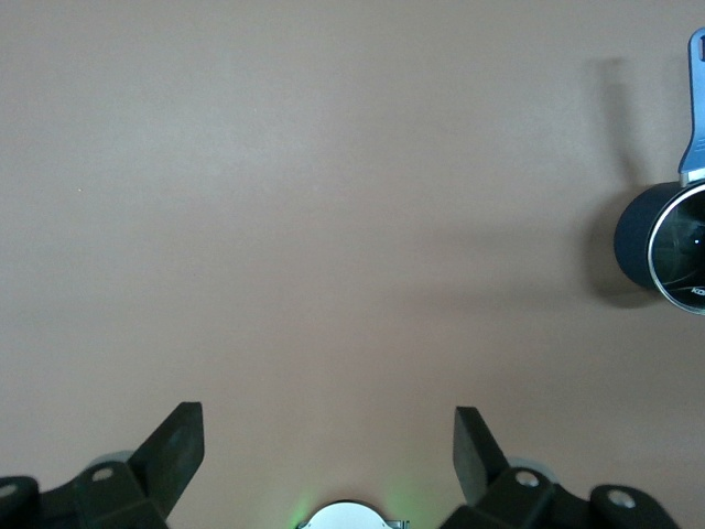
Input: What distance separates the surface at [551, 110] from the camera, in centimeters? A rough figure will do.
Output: About 59 centimeters from the camera.
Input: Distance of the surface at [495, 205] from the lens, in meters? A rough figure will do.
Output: Its depth is about 0.62 meters.
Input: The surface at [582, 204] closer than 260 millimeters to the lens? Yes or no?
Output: No
